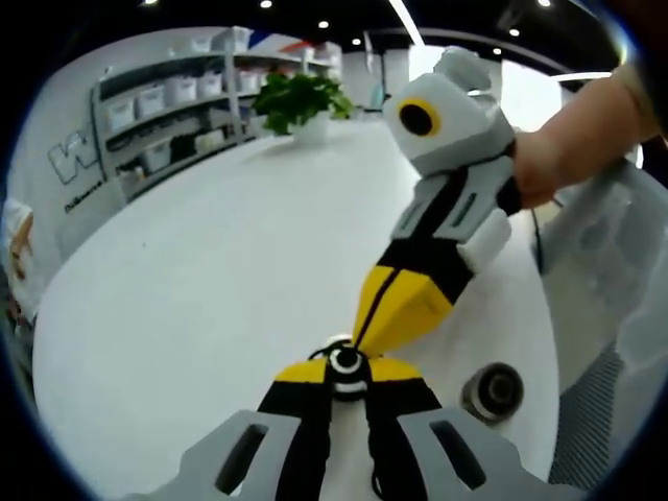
**Work out how far the point at (x=233, y=110) is from the camera's viewpoint.**
Approximately 1.769 m.

**I'd like to know the distance between the point at (x=336, y=197) and the point at (x=270, y=361).**
The distance is about 0.269 m.

**Please report the distance between the lens and the point at (x=220, y=203).**
0.388 m or so.

**Tell me the distance between the point at (x=297, y=85) and the point at (x=233, y=110).**
Around 1.858 m.

**Determine the distance from the point at (x=220, y=203) to the point at (x=333, y=264).**
Around 0.309 m.

**Depth check: which is nearer the camera, the point at (x=336, y=197) or the point at (x=270, y=361)?**
Closer: the point at (x=270, y=361)

**Give me the range from the camera to the point at (x=297, y=85).**
Roughly 0.558 m from the viewpoint.

**which one closer to camera, the point at (x=333, y=264) or the point at (x=480, y=251)?**
It's the point at (x=480, y=251).

